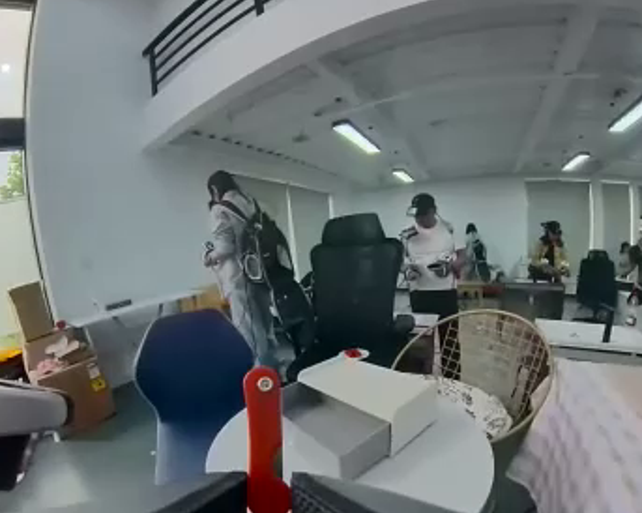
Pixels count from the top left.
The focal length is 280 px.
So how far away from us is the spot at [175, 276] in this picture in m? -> 2.94
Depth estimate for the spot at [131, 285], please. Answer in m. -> 2.49
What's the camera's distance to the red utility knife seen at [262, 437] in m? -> 0.09
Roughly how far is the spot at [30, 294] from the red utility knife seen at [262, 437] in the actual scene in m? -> 2.54
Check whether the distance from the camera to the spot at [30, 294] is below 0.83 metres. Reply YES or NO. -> NO.
